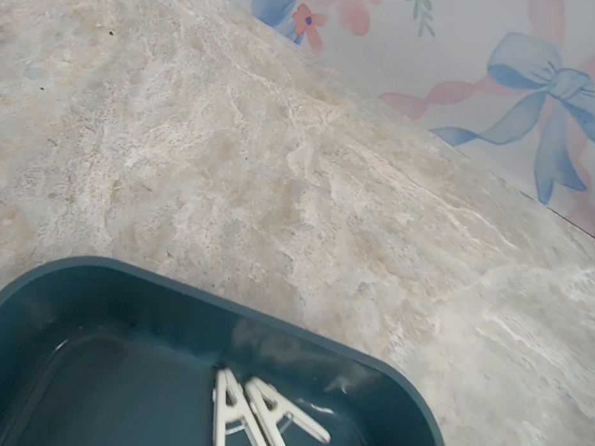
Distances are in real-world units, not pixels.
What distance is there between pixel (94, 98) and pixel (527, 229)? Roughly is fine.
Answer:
Roughly 41 cm.
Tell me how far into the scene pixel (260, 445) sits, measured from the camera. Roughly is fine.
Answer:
Roughly 25 cm.
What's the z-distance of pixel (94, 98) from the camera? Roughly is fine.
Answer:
Roughly 36 cm.
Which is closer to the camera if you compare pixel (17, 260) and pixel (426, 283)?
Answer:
Pixel (17, 260).
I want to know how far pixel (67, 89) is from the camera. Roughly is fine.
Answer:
Roughly 35 cm.
